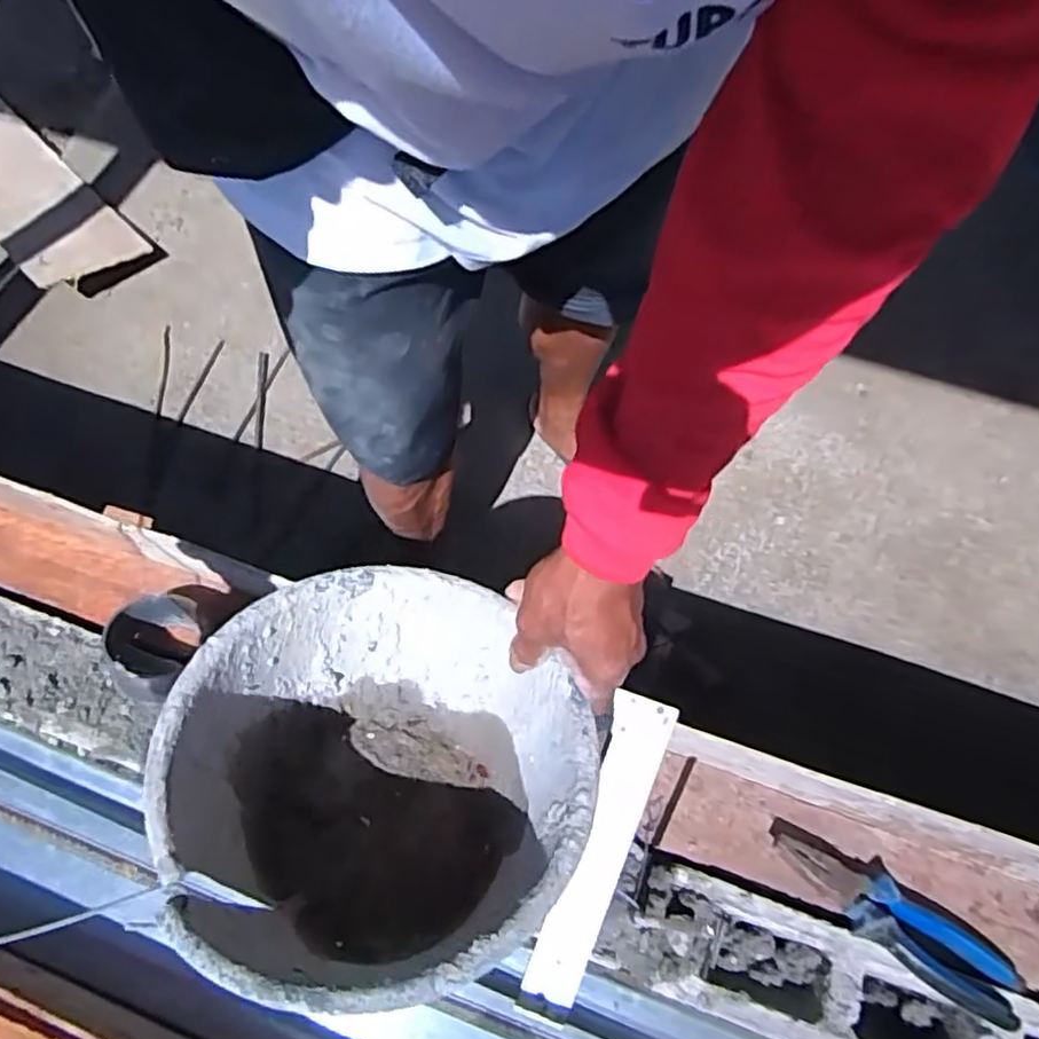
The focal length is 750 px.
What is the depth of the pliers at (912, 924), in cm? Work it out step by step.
Edge pixels: (768, 831), (1019, 1018)
True size across the line of sight ≈ 23.7 cm
Size in the image = sqrt((1019 - 768)^2 + (1018 - 831)^2) = 313 px
Distance from the camera = focal length * true size / size in the image = 750 * 23.7 / 313 = 56.8 cm
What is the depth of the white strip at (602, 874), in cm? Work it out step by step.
Edge pixels: (651, 699), (543, 1016)
True size across the line of sight ≈ 25.0 cm
Size in the image = sqrt((651 - 543)^2 + (1016 - 699)^2) = 335 px
Distance from the camera = focal length * true size / size in the image = 750 * 25.0 / 335 = 56.0 cm
